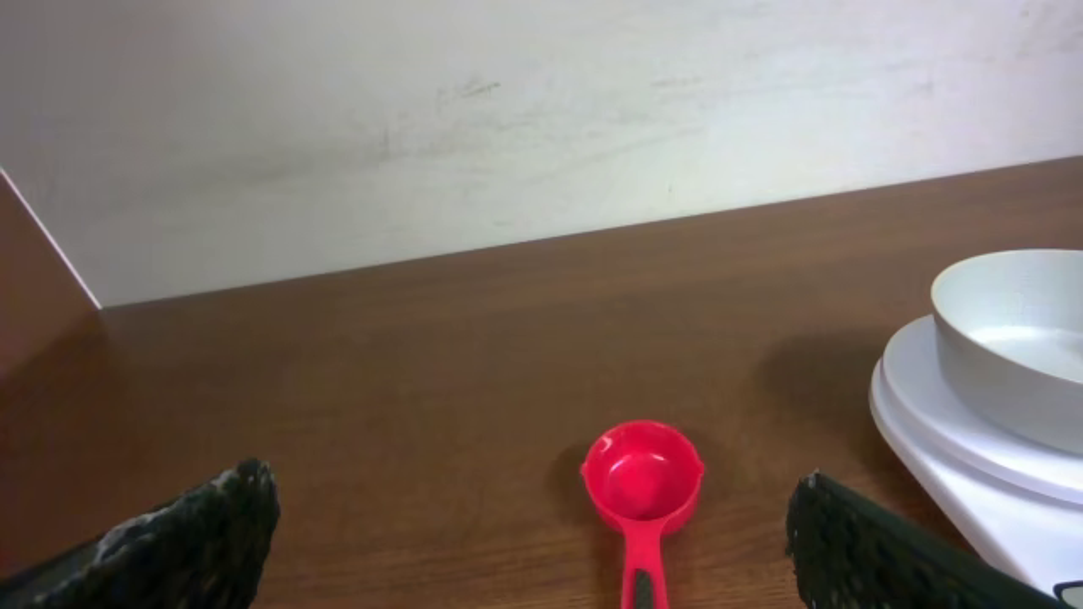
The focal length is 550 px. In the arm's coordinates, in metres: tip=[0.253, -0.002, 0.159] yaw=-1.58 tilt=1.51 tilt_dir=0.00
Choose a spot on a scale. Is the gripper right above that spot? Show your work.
Scale: at (1002, 481)
Where the gripper would land: below the image
Gap right in the image ≈ 0.184 m
Gap up in the image ≈ 0.108 m
Image right, in the arm's axes = (cos(yaw), sin(yaw)) = (cos(-1.58), sin(-1.58)) = (-0.009, -1.000)
Image up, in the arm's axes = (-sin(yaw), cos(yaw)) = (1.000, -0.009)
Move = gap right * image right + gap up * image up = 0.184 * (-0.009, -1.000) + 0.108 * (1.000, -0.009) = (0.106, -0.185) m
Target = tip + move = (0.253, -0.002) + (0.106, -0.185) = (0.359, -0.187) m
Length of the move = sqrt(0.106^2 + (-0.185)^2) = 0.213 m
Lined up (within 0.02 m)? 0.213 >= 0.02, so no
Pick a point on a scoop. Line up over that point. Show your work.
Scoop: at (640, 467)
Where the gripper would land: below the image
Gap right in the image ≈ 0.028 m
Gap up in the image ≈ 0.155 m
Image right, in the arm's axes = (cos(yaw), sin(yaw)) = (cos(-1.58), sin(-1.58)) = (-0.009, -1.000)
Image up, in the arm's axes = (-sin(yaw), cos(yaw)) = (1.000, -0.009)
Move = gap right * image right + gap up * image up = 0.028 * (-0.009, -1.000) + 0.155 * (1.000, -0.009) = (0.155, -0.029) m
Target = tip + move = (0.253, -0.002) + (0.155, -0.029) = (0.408, -0.031) m
Length of the move = sqrt(0.155^2 + (-0.029)^2) = 0.158 m
Lined up before the move (within 0.02 m)? 0.158 >= 0.02, so no
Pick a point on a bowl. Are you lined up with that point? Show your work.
Bowl: at (1009, 293)
Where the gripper would land: below the image
Gap right in the image ≈ 0.241 m
Gap up in the image ≈ 0.198 m
Image right, in the arm's axes = (cos(yaw), sin(yaw)) = (cos(-1.58), sin(-1.58)) = (-0.009, -1.000)
Image up, in the arm's axes = (-sin(yaw), cos(yaw)) = (1.000, -0.009)
Move = gap right * image right + gap up * image up = 0.241 * (-0.009, -1.000) + 0.198 * (1.000, -0.009) = (0.196, -0.243) m
Target = tip + move = (0.253, -0.002) + (0.196, -0.243) = (0.449, -0.245) m
Length of the move = sqrt(0.196^2 + (-0.243)^2) = 0.312 m
Lined up (within 0.02 m)? 0.312 >= 0.02, so no
